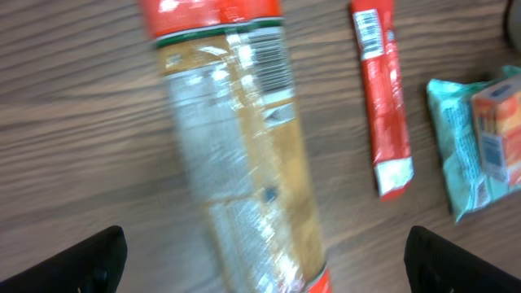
How far away does the pasta sit from the point where this was shot? 162 mm
How much lateral travel brings the tool tip in line with the pasta? Left: 15 mm
